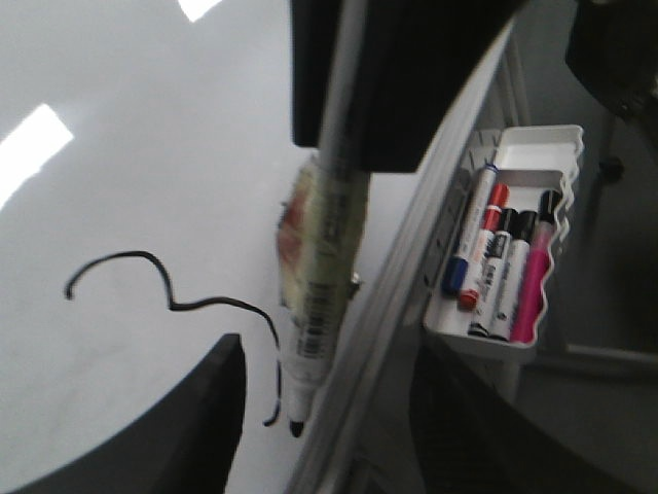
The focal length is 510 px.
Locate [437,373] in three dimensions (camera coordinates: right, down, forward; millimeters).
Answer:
(20, 27, 95)

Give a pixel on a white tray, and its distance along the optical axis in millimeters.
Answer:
(533,154), 571 millimeters

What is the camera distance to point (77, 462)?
65 millimetres

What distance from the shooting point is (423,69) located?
109mm

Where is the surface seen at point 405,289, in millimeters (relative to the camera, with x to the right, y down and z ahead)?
(39, 32, 260)

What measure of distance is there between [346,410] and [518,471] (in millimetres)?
166

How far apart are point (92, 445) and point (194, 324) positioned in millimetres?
57

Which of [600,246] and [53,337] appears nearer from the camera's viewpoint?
[53,337]

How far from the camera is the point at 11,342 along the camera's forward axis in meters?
0.190

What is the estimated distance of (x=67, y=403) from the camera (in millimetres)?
189

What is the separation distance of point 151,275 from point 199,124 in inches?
3.43

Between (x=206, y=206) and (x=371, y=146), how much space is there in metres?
0.148

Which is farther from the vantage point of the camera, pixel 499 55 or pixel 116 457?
pixel 499 55

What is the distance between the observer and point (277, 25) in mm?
322

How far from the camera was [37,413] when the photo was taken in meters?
0.184

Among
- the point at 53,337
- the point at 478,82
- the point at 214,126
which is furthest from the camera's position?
the point at 478,82

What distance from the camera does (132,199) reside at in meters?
0.233

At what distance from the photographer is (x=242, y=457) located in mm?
204
